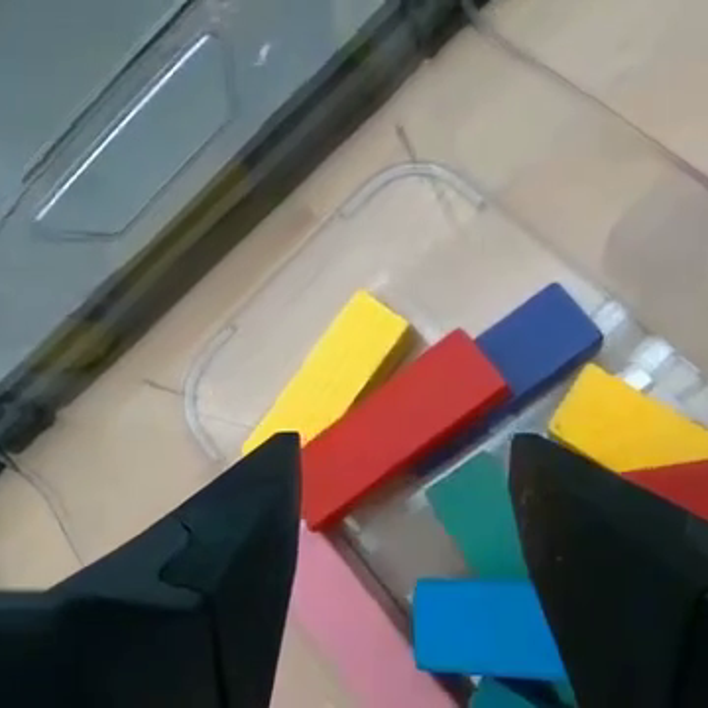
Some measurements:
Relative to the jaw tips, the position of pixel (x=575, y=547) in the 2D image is lower.
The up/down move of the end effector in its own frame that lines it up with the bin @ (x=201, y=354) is 1.3in down.
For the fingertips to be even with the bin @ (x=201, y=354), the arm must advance 5.9in.
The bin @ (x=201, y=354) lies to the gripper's left.
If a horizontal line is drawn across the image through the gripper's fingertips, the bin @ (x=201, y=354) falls above it.
